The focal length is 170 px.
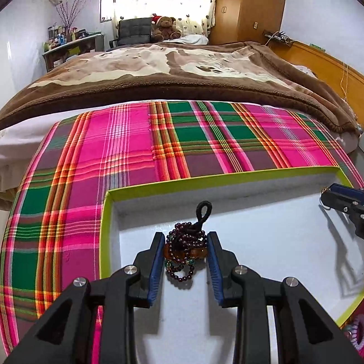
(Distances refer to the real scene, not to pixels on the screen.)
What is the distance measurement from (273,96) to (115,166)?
469 mm

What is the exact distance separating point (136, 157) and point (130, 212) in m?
0.074

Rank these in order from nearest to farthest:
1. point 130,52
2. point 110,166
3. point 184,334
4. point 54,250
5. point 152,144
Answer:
point 184,334
point 54,250
point 110,166
point 152,144
point 130,52

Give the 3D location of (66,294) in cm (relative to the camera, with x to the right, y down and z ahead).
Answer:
(-5.1, 4.7, 5.0)

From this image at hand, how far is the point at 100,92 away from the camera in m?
0.342

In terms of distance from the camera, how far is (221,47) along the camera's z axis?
4.181 feet

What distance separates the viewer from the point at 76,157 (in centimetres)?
18.3

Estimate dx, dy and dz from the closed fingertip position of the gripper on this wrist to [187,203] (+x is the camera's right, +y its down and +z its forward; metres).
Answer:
(0.003, -0.025, 0.014)

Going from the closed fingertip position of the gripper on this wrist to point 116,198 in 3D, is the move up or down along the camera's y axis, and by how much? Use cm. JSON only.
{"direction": "up", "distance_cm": 3.1}

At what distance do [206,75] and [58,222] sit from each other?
69.8cm

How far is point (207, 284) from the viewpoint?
0.107 m

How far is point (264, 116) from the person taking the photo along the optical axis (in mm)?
274

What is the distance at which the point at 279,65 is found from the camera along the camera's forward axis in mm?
900

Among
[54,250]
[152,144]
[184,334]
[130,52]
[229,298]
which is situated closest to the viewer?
[229,298]

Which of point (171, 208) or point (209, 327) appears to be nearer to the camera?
point (209, 327)

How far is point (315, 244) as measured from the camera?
127 millimetres

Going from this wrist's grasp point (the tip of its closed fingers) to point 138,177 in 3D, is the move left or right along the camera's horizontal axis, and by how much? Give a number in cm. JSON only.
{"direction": "left", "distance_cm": 4.6}

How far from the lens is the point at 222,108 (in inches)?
10.61

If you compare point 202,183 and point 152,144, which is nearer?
point 202,183

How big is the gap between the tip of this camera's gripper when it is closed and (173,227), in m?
0.012

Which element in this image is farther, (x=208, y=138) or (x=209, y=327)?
(x=208, y=138)

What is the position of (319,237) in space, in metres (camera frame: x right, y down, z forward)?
(0.145, 0.056, 0.132)

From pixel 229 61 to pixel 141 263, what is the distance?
1207 mm

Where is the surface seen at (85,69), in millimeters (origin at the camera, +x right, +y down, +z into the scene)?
(-446, -531, 583)

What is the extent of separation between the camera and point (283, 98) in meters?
0.409

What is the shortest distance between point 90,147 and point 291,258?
251mm

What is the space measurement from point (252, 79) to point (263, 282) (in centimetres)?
77.5
